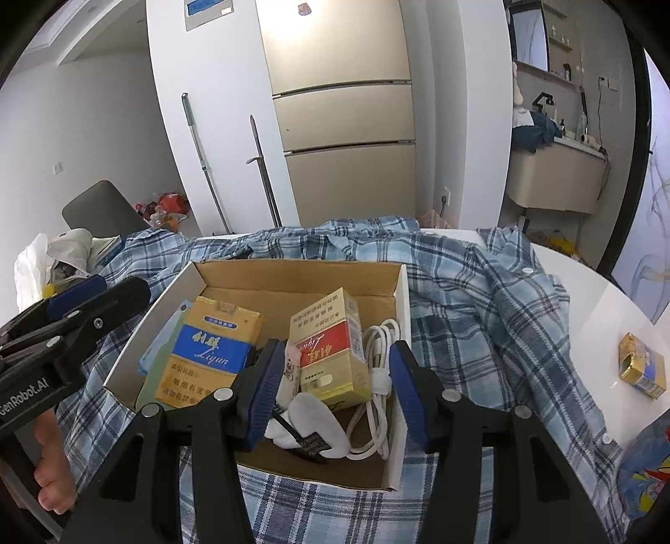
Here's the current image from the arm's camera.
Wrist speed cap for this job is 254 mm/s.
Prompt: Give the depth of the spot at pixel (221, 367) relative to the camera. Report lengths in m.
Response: 0.147 m

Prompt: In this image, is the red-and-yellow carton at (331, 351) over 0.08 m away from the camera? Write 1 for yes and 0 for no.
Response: 1

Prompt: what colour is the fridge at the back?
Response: The fridge is a beige-gold colour.

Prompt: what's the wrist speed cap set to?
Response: 254 mm/s

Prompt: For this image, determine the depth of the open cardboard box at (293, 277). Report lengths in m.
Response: 0.257 m

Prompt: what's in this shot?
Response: A black gripper with blue-padded fingers is over an open cardboard box of small cartons and a white cable, sitting on plaid cloth on a white table in a home.

